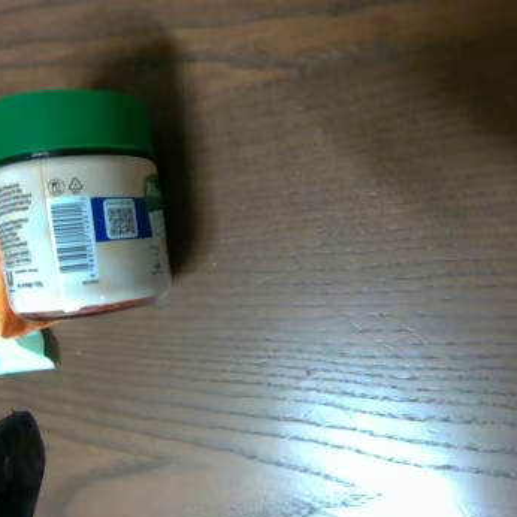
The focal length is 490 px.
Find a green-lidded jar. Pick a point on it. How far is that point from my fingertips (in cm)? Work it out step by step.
Where the fingertips would meet: pixel (272, 444), depth ≈ 9.5 cm
Green-lidded jar: pixel (76, 202), depth ≈ 17.9 cm
Ahead = object depth - fingertip depth = 17.9 - 9.5 = 8.4 cm
Right of the fingertips ≈ -7.3 cm
Down from the fingertips ≈ -5.9 cm
Distance = √(ahead² + right² + down²) = √(8.4² + (-7.3)² + (-5.9)²) = 12.6 cm
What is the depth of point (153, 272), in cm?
19.7
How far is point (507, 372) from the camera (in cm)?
18.5
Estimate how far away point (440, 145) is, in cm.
18.5
